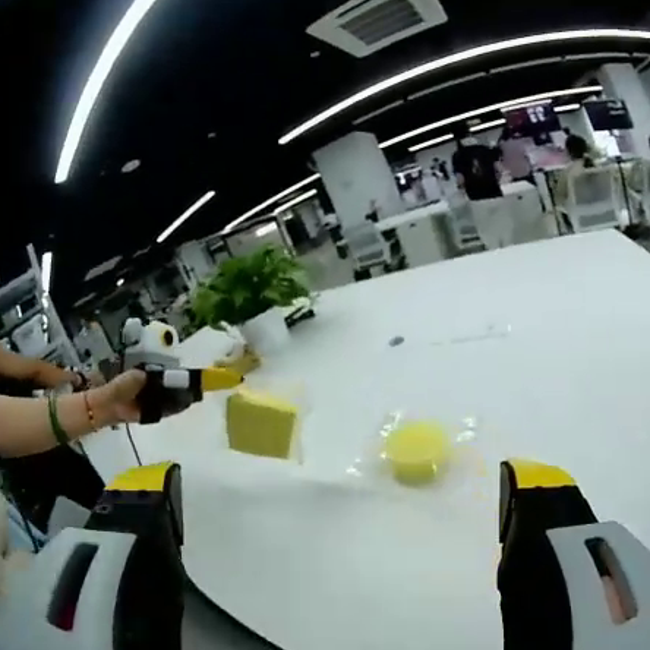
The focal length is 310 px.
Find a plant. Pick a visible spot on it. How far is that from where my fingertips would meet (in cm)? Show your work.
Where the fingertips would meet: pixel (364, 457), depth ≈ 12.8 cm
Plant: pixel (251, 284), depth ≈ 87.4 cm
Forward = object depth - fingertip depth = 87.4 - 12.8 = 74.6 cm
Right of the fingertips ≈ -26.8 cm
Down from the fingertips ≈ -19.1 cm
Total distance = sqrt(forward^2 + right^2 + down^2) = sqrt(74.6^2 + (-26.8)^2 + (-19.1)^2) = 81.5 cm
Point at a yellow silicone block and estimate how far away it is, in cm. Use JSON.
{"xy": [259, 420], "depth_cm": 34.4}
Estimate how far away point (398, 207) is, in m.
5.499
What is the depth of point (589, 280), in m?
0.529
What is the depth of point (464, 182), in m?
2.426
